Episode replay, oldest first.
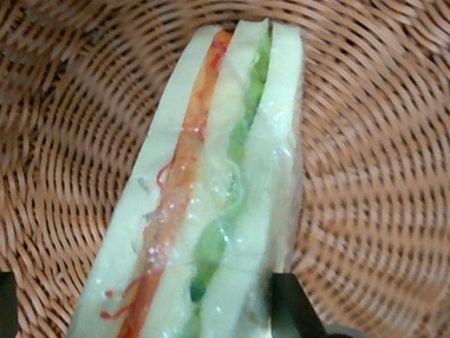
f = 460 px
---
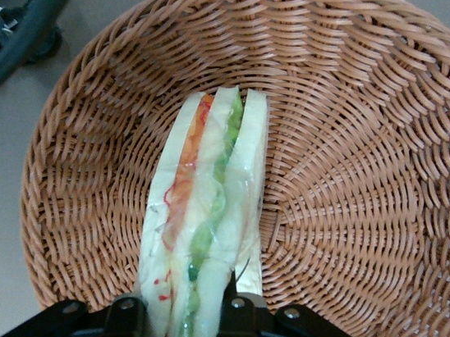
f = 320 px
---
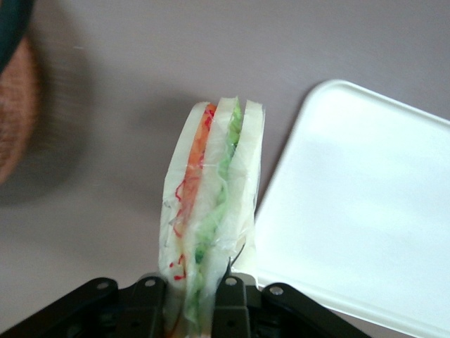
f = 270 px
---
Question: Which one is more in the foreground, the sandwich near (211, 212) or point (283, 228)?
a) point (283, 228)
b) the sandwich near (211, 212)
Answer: b

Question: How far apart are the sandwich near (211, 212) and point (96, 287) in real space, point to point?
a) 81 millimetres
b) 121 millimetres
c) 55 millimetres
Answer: c

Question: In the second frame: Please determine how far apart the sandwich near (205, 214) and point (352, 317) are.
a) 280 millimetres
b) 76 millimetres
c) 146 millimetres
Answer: c

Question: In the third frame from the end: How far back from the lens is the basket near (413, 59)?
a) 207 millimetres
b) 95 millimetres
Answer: a

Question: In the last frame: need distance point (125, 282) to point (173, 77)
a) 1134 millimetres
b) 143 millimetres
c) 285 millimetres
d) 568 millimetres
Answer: c

